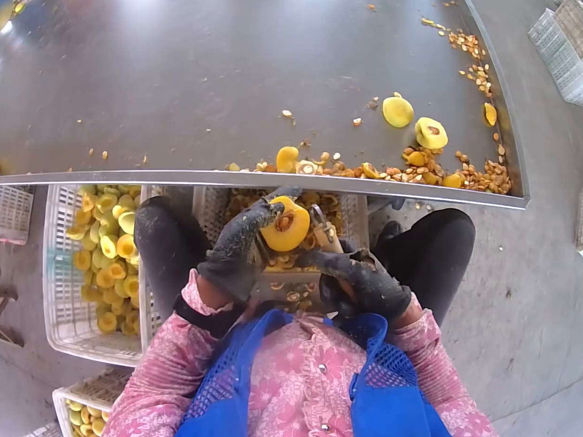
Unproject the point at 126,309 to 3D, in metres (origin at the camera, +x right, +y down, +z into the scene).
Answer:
(-0.493, 0.274, 0.733)

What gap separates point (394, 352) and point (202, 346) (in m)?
0.225

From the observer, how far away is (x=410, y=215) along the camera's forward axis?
84.6 cm

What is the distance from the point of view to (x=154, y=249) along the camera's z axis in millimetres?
398

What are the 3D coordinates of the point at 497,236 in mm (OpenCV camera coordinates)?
(742, 60, 838)

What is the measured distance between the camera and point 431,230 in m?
0.442

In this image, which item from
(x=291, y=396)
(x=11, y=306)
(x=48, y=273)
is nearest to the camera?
(x=291, y=396)

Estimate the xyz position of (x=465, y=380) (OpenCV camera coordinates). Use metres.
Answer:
(0.632, 0.570, 0.765)

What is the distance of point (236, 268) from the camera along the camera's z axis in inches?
12.44

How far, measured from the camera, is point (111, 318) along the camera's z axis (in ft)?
2.321

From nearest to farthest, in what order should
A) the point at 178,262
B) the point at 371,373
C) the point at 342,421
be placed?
1. the point at 342,421
2. the point at 371,373
3. the point at 178,262

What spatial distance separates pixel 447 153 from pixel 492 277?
643mm

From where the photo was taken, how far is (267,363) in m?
0.274

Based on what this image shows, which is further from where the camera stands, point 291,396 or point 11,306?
point 11,306

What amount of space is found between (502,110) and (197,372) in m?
0.731

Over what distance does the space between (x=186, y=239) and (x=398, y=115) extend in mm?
413

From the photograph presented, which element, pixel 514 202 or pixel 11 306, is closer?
pixel 514 202

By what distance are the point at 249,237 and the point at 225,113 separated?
0.274 m

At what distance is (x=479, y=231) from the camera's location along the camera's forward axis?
834 millimetres

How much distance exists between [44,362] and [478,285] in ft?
5.700

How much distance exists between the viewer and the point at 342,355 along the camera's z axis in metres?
0.292

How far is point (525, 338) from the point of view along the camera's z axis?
780mm

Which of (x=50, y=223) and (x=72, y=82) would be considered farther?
(x=50, y=223)
